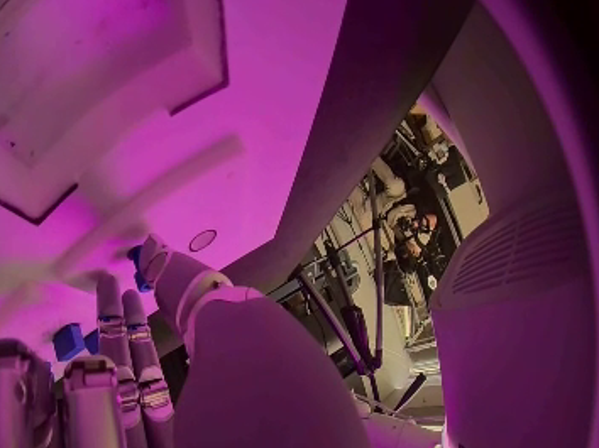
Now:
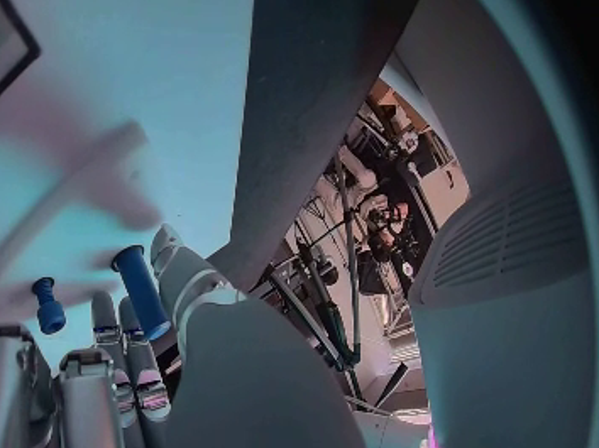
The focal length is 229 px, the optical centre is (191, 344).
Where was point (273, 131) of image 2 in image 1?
[325, 146]
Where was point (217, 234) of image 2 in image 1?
[267, 229]
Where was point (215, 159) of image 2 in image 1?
[281, 166]
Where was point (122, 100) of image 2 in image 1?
[232, 113]
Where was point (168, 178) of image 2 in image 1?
[246, 177]
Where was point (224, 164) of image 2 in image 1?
[286, 171]
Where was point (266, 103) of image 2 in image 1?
[324, 125]
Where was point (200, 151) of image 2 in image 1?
[272, 159]
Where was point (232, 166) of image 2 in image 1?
[291, 173]
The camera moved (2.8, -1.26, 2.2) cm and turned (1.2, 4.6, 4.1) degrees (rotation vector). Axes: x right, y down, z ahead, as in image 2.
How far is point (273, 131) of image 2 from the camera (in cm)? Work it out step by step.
Same point in image 1: (325, 146)
Lens distortion: too large to triangulate
Depth by eye ≈ 11.3 cm
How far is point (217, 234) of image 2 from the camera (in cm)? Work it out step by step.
Same point in image 1: (267, 229)
Lens distortion: too large to triangulate
Depth by eye ≈ 19.4 cm
